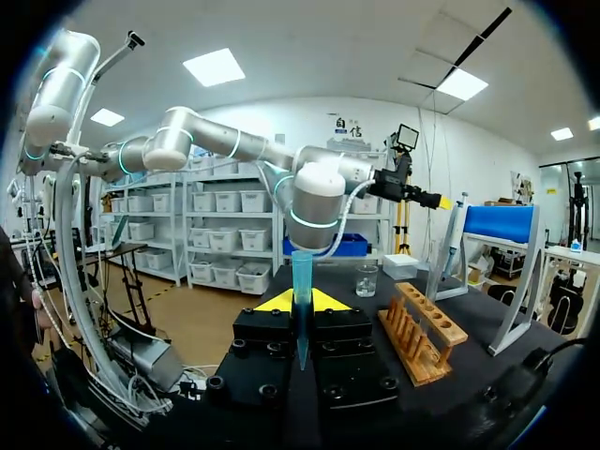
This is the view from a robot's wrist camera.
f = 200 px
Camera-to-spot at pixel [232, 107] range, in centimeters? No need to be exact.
Around 253 centimeters
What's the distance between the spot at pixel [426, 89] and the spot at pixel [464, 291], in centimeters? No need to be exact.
Around 265 centimeters
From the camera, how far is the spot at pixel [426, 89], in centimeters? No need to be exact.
Around 183 centimeters
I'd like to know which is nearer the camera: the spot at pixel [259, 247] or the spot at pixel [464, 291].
The spot at pixel [464, 291]
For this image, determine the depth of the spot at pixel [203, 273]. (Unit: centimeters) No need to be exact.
Around 206 centimeters
